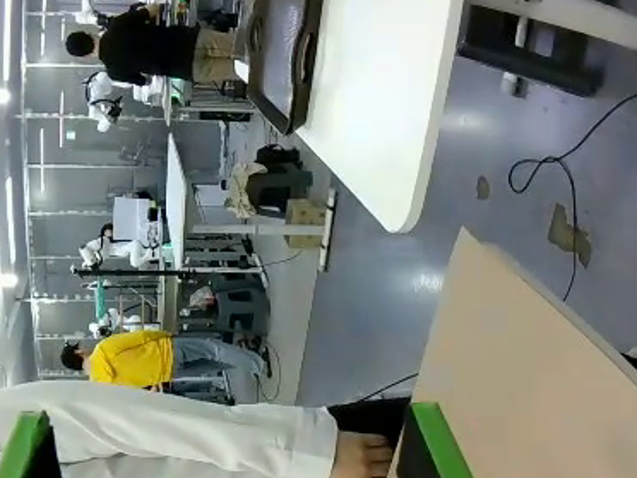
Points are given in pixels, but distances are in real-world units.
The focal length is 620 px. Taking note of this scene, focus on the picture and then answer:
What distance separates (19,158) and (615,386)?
556.1cm

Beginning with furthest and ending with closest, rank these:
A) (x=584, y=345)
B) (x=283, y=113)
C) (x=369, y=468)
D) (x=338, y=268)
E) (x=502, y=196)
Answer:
1. (x=338, y=268)
2. (x=502, y=196)
3. (x=283, y=113)
4. (x=369, y=468)
5. (x=584, y=345)

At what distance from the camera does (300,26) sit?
1.00m

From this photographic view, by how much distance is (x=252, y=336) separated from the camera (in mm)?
4785

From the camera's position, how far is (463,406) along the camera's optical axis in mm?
548

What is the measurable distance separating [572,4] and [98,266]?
4.46 metres

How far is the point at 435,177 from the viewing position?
236.8 cm

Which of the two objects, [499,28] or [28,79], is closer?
[499,28]

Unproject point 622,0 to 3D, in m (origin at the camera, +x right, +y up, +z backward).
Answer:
(0.764, 0.583, -1.331)

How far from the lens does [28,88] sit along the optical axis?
16.458ft

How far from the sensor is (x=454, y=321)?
0.57 metres

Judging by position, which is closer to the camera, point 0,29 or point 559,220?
point 559,220

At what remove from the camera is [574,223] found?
1612mm

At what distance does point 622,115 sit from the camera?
142.7 centimetres

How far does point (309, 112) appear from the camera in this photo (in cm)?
106.3

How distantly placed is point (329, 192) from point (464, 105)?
1.33 metres

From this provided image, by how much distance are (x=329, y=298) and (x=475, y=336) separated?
9.497ft

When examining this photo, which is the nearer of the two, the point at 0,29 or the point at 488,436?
the point at 488,436

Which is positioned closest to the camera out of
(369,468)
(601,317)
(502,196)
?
(369,468)

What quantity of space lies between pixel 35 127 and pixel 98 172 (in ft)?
2.34

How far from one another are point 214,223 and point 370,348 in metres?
1.23

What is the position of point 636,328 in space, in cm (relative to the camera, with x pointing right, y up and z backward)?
(78.4, -20.7, -137.5)

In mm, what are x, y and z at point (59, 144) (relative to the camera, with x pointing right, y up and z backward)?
(-2298, 864, -5161)
